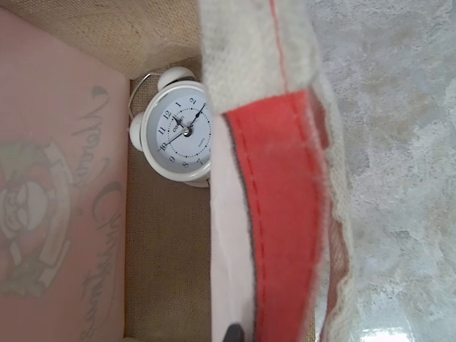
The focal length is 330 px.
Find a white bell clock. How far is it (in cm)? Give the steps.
Location: (171, 133)
Endpoints: (167, 178), (176, 67)
Apparent size = √((176 - 167)² + (178 - 67)²) = 111 px
Real size ≈ 8.9 cm
Depth = focal length · real size / apparent size = 330 · 8.9 / 111 = 26.5 cm
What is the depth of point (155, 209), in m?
0.312
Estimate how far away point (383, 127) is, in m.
0.296
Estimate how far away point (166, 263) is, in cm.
30.9
